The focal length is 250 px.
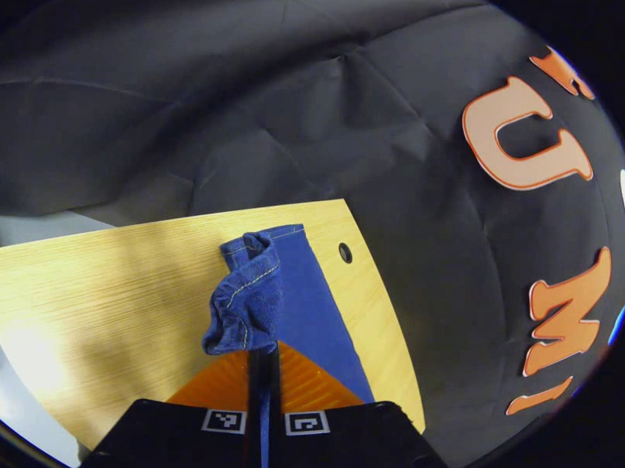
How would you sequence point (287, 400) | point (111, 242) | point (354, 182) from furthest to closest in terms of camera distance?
point (354, 182)
point (111, 242)
point (287, 400)

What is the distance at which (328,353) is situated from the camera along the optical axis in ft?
1.368

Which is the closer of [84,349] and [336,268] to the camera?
[84,349]

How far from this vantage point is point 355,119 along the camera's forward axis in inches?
24.66

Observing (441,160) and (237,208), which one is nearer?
(441,160)

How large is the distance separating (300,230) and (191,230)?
22.8 cm

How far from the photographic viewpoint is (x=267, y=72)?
1.593 feet

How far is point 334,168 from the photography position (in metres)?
0.727

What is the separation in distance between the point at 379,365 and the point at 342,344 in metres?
0.197

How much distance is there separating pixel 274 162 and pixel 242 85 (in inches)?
11.68

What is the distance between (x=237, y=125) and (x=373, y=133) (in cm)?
39.3

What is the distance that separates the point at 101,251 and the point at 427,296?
2.491ft

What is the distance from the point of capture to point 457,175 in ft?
1.758

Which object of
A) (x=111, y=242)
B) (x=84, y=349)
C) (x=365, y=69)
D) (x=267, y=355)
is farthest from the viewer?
(x=365, y=69)

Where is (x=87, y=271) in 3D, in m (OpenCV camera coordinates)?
(-0.235, 0.046, 0.180)

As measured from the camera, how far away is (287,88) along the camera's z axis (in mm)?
566

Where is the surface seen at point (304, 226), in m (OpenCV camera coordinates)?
(-0.016, -0.019, 0.523)

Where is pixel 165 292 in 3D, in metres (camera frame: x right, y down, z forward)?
(-0.169, 0.078, 0.245)

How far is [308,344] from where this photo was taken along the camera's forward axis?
0.386 metres

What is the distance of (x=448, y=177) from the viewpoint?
0.554 metres

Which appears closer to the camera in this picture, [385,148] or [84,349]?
[84,349]

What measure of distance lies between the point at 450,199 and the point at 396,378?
586 mm

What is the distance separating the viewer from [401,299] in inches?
28.34
